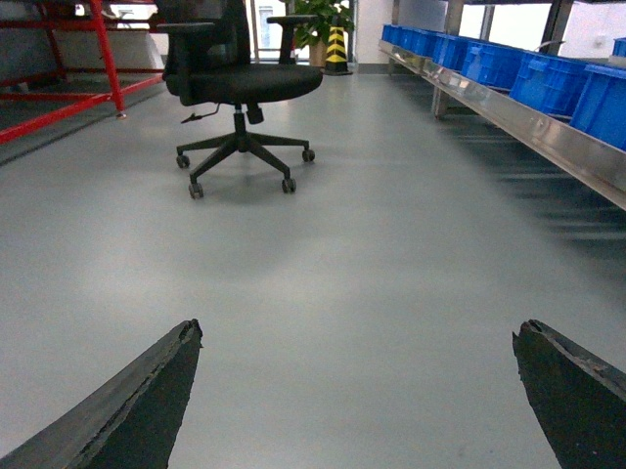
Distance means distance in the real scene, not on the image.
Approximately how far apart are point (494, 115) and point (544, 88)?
0.729ft

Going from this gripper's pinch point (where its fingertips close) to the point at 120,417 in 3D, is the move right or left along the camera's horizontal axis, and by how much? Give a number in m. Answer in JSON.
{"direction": "left", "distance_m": 0.045}

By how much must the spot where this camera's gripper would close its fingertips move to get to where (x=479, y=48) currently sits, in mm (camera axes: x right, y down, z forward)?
(677, -859, 1555)

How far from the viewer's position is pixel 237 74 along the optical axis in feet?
4.853

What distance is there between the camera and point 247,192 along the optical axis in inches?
63.06

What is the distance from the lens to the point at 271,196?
1.573 meters

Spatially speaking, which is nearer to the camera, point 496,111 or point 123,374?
point 123,374

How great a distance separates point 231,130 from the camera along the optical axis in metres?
2.427

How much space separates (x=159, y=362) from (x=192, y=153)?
2.103 metres

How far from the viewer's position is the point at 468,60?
1800mm

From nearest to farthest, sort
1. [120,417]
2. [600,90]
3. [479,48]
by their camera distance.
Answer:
[120,417]
[600,90]
[479,48]

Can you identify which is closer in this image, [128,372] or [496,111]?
[128,372]

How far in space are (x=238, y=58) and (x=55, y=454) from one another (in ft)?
6.340

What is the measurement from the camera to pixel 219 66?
1682mm

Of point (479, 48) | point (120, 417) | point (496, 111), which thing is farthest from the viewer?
point (479, 48)

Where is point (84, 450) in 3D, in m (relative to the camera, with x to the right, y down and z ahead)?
(-0.037, 0.033, 0.062)

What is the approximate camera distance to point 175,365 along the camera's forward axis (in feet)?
0.287

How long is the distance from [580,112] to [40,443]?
4.301ft

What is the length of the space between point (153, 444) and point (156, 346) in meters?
0.020

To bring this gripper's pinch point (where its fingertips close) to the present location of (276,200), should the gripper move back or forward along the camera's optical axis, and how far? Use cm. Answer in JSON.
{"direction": "forward", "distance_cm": 144.4}

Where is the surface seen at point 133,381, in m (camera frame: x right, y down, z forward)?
(-0.037, 0.027, 0.077)

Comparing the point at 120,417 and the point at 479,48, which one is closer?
the point at 120,417

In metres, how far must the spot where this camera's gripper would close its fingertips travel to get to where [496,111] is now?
1.597

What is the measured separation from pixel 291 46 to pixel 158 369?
191.1 cm

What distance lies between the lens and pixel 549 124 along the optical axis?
1.130m

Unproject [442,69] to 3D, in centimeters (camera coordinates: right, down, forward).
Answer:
(65.8, -92.9, 207.2)

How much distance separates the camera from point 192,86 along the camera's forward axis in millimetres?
1419
